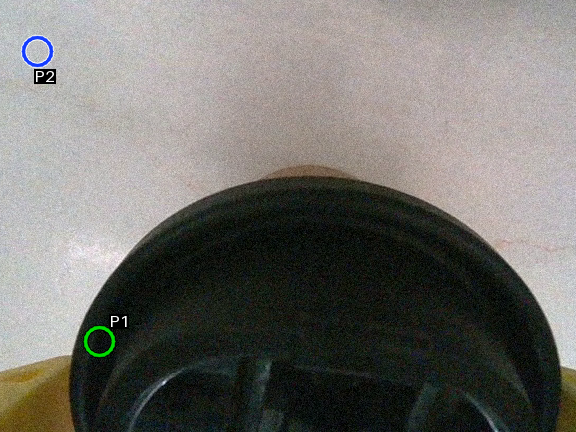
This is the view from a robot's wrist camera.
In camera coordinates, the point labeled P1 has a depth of 7.4 centimetres.
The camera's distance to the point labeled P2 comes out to 14.3 centimetres.
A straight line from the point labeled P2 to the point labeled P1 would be 11.7 centimetres long.
